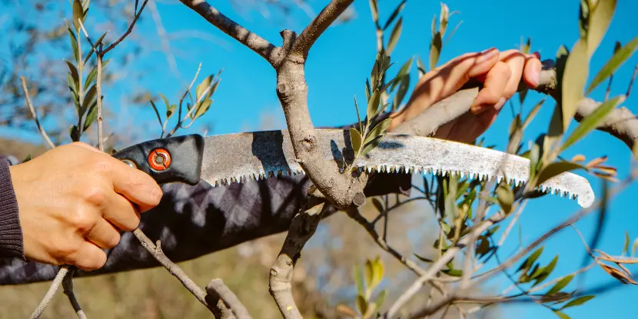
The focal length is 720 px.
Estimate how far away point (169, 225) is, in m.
0.70
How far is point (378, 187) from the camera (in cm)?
63.6
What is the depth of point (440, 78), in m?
0.57
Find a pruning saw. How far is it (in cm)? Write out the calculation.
Pixel: (332, 144)
Endpoints: (117, 152), (586, 179)
Size in the image = √((586 - 117)² + (179 - 152)²) = 470 px
Actual size ≈ 34.6 cm
Distance = focal length × actual size / size in the image = 720 × 34.6 / 470 = 53.0 cm
